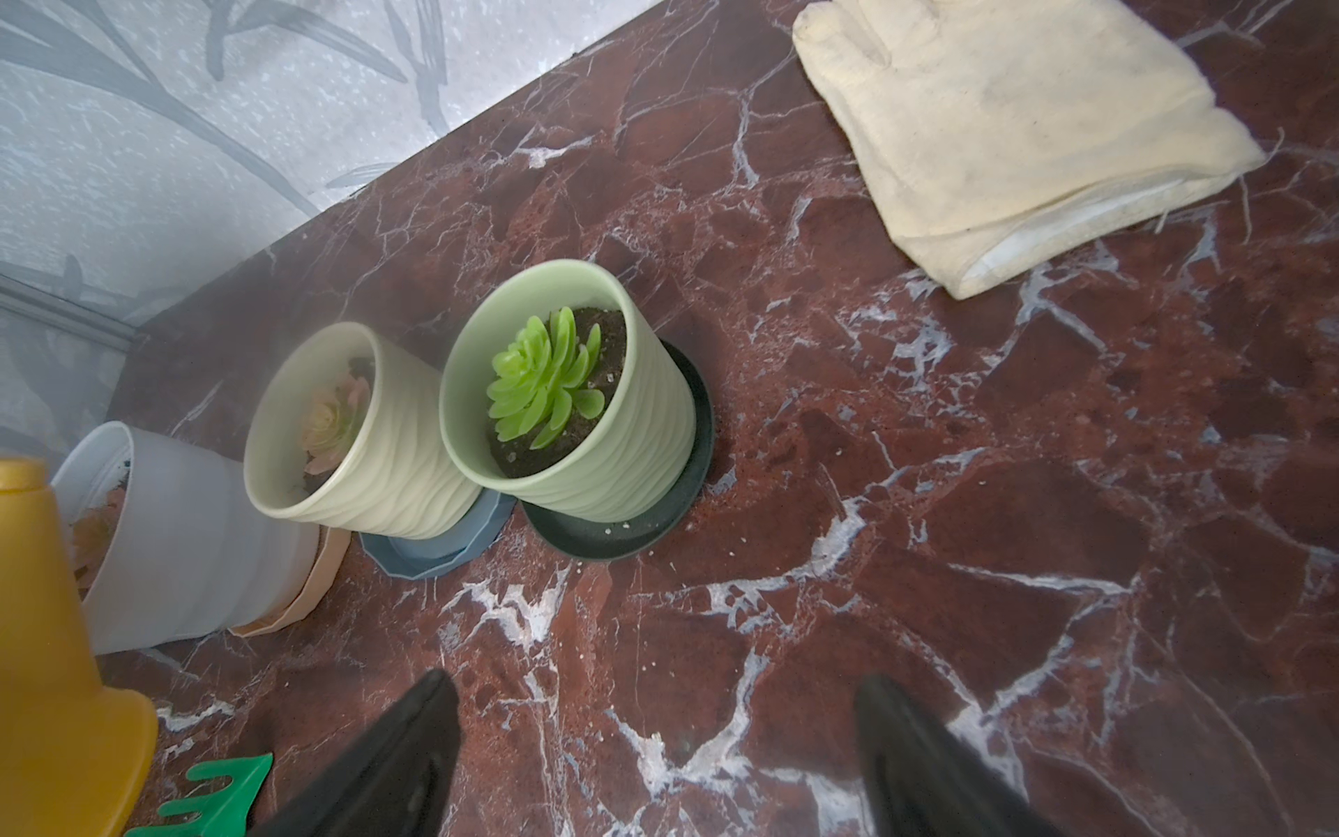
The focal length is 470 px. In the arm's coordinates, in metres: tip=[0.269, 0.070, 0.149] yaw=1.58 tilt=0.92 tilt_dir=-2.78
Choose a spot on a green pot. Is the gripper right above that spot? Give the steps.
Green pot: pixel (616, 448)
Where the gripper would land: (784, 653)
Gap right in the picture ~ -0.046 m
Gap up in the picture ~ 0.073 m
Picture right, in the arm's axes = (cos(yaw), sin(yaw)) = (cos(1.58), sin(1.58)) = (-0.009, 1.000)
Picture up, in the arm's axes = (-sin(yaw), cos(yaw)) = (-1.000, -0.009)
Move = gap right * picture right + gap up * picture up = -0.046 * (-0.009, 1.000) + 0.073 * (-1.000, -0.009) = (-0.073, -0.047) m
Target = tip + move = (0.269, 0.070) + (-0.073, -0.047) = (0.196, 0.023) m
Distance to move = sqrt((-0.073)**2 + (-0.047)**2) = 0.087 m
Lined up (within 0.02 m)? 0.087 >= 0.02, so no
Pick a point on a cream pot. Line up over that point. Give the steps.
Cream pot: pixel (405, 471)
Where the gripper would land: (784, 653)
Gap right in the picture ~ -0.177 m
Gap up in the picture ~ 0.080 m
Picture right, in the arm's axes = (cos(yaw), sin(yaw)) = (cos(1.58), sin(1.58)) = (-0.009, 1.000)
Picture up, in the arm's axes = (-sin(yaw), cos(yaw)) = (-1.000, -0.009)
Move = gap right * picture right + gap up * picture up = -0.177 * (-0.009, 1.000) + 0.080 * (-1.000, -0.009) = (-0.078, -0.178) m
Target = tip + move = (0.269, 0.070) + (-0.078, -0.178) = (0.191, -0.108) m
Distance to move = sqrt((-0.078)**2 + (-0.178)**2) = 0.194 m
Lined up before the move (within 0.02 m)? 0.194 >= 0.02, so no
